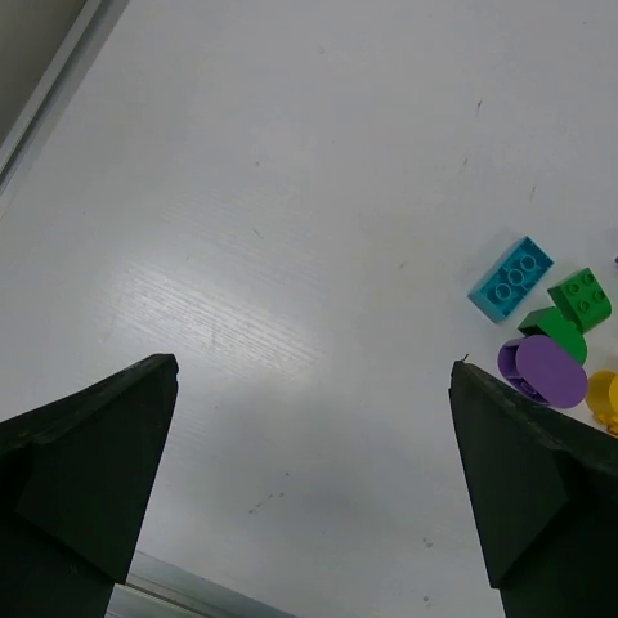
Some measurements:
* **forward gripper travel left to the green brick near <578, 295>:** 7.3 in.
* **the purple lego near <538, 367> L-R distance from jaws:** 6.3 in right.
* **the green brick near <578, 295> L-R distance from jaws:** 7.9 in right.
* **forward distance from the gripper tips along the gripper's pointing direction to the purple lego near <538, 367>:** 5.0 in.
